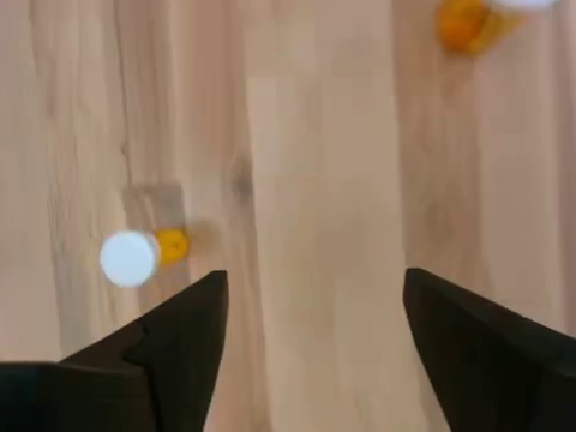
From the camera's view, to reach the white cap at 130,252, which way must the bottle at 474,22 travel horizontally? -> left
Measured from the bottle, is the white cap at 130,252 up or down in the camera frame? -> down
